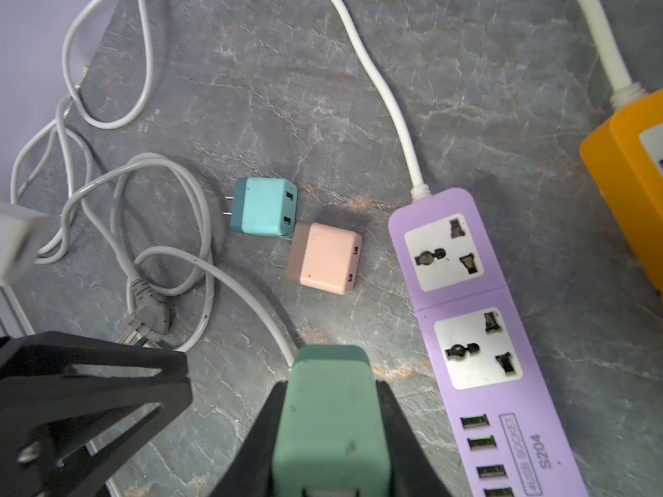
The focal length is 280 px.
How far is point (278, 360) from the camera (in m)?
0.223
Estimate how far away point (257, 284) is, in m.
0.238
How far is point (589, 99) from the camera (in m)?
0.165
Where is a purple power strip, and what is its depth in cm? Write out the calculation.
Position in the image: (519, 461)
Endpoints: (435, 374), (527, 339)
Apparent span = √((527 − 435)² + (374 − 339)²) = 98 px
Real span ≈ 4.8 cm
Distance from the camera = focal length × real span / apparent span = 280 × 4.8 / 98 = 13.7 cm
